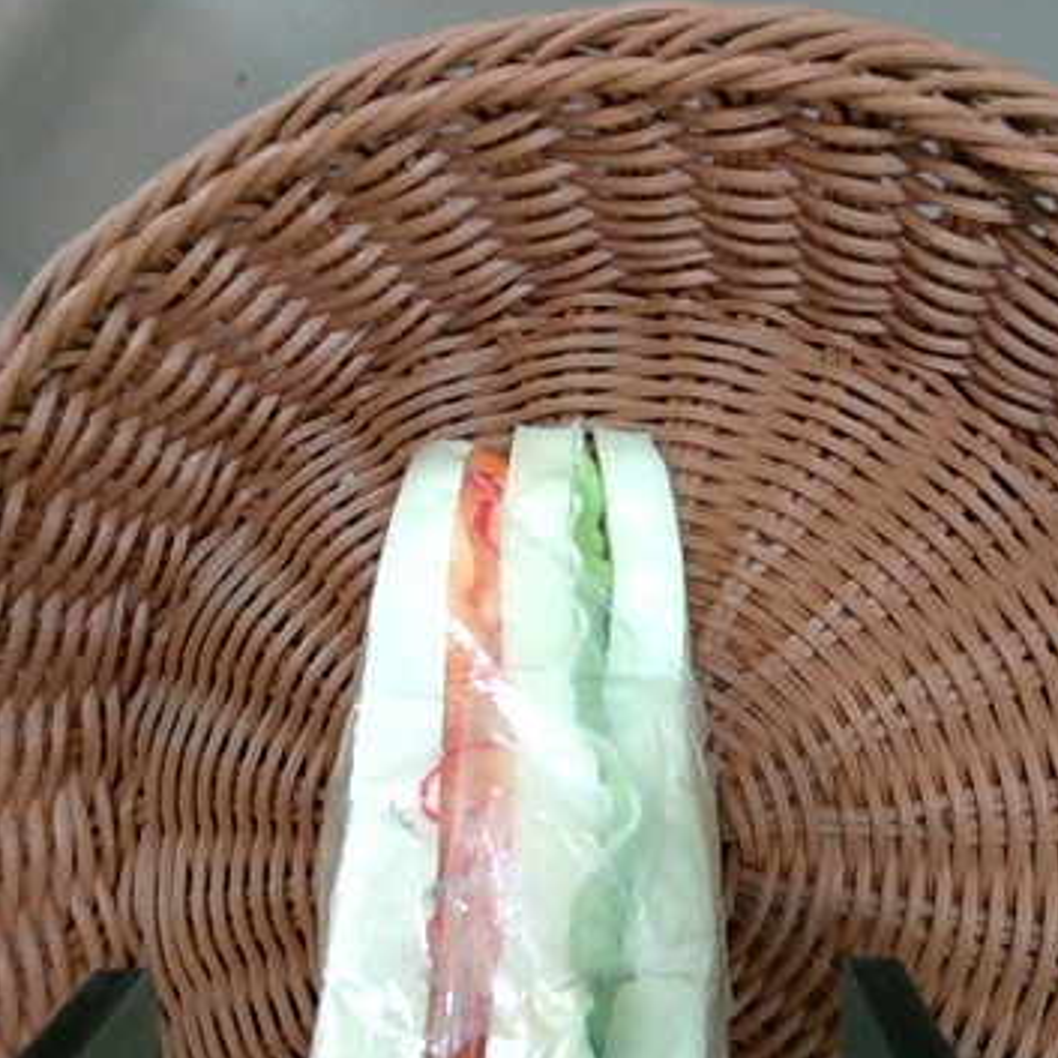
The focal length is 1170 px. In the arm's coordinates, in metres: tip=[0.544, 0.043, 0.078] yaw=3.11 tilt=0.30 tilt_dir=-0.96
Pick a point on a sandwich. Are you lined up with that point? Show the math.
Sandwich: at (526, 834)
Going straight down, the gripper lands at: (492, 926)
Offset right in the picture ≈ 0.008 m
Offset up in the picture ≈ 0.015 m
Picture right, in the arm's axes = (cos(yaw), sin(yaw)) = (cos(3.11), sin(3.11)) = (-1.000, 0.032)
Picture up, in the arm's axes = (-sin(yaw), cos(yaw)) = (-0.032, -1.000)
Move = offset right × picture right + offset up × picture up = 0.008 × (-1.000, 0.032) + 0.015 × (-0.032, -1.000) = (-0.008, -0.015) m
New position = tip + move = (0.544, 0.043) + (-0.008, -0.015) = (0.536, 0.028) m
Length of the move = √((-0.008)² + (-0.015)²) = 0.017 m
Lined up (within 0.02 m)? 0.017 < 0.02, so yes
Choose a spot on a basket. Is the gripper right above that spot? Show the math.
Basket: at (1053, 418)
Going straight down, the gripper lands at: (492, 926)
Offset right in the picture ≈ 0.092 m
Offset up in the picture ≈ 0.080 m
Picture right, in the arm's axes = (cos(yaw), sin(yaw)) = (cos(3.11), sin(3.11)) = (-1.000, 0.032)
Picture up, in the arm's axes = (-sin(yaw), cos(yaw)) = (-0.032, -1.000)
Move = offset right × picture right + offset up × picture up = 0.092 × (-1.000, 0.032) + 0.080 × (-0.032, -1.000) = (-0.095, -0.077) m
New position = tip + move = (0.544, 0.043) + (-0.095, -0.077) = (0.449, -0.034) m
Length of the move = √((-0.095)² + (-0.077)²) = 0.122 m
Lined up (within 0.02 m)? 0.122 ≥ 0.02, so no
